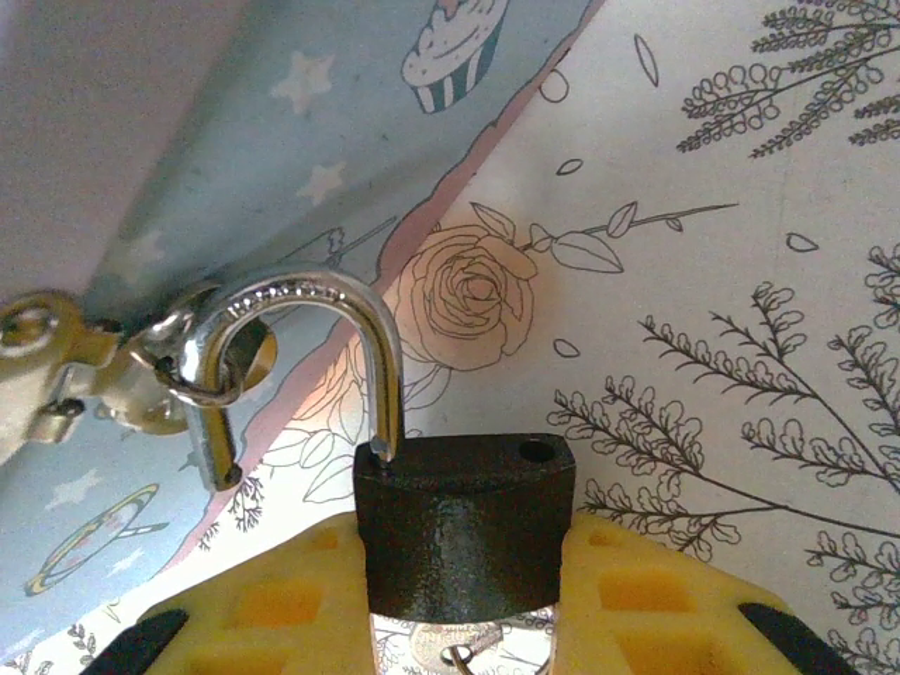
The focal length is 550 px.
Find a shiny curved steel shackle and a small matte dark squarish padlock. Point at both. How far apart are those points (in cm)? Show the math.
Shiny curved steel shackle: pixel (270, 288), depth ≈ 7.0 cm
Small matte dark squarish padlock: pixel (464, 519), depth ≈ 7.9 cm
Difference in the image plane ≈ 4.1 cm
Depth difference = 7.9 - 7.0 = 0.9 cm
Total distance = sqrt(difference in the image plane^2 + depth difference^2) = sqrt(4.1^2 + 0.9^2) = 4.2 cm
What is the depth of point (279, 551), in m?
0.077
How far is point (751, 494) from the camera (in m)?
0.084
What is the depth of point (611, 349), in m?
0.090
